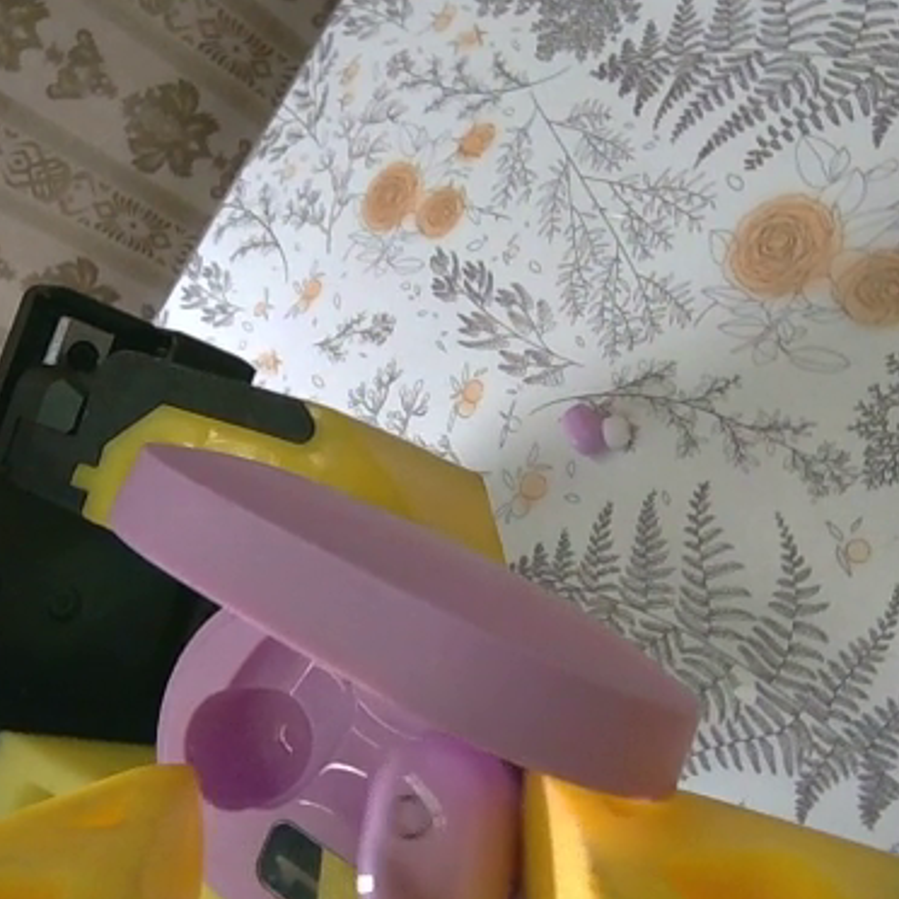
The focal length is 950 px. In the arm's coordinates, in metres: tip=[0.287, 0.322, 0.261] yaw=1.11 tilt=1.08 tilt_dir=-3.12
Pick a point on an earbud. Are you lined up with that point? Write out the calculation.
Earbud: at (433, 847)
Going straight down, the gripper lands at: (386, 807)
Offset right in the picture ≈ 0.004 m
Offset up in the picture ≈ -0.004 m
Picture right, in the arm's axes = (cos(yaw), sin(yaw)) = (cos(1.11), sin(1.11)) = (0.445, 0.896)
Picture up, in the arm's axes = (-sin(yaw), cos(yaw)) = (-0.896, 0.445)
Move = offset right * picture right + offset up * picture up = 0.004 * (0.445, 0.896) + (-0.004) * (-0.896, 0.445) = (0.005, 0.002) m
Goal = tip + move = (0.287, 0.322) + (0.005, 0.002) = (0.292, 0.324) m
Distance to move = sqrt(0.005^2 + 0.002^2) = 0.005 m
Lined up (within 0.02 m)? 0.005 < 0.02, so yes
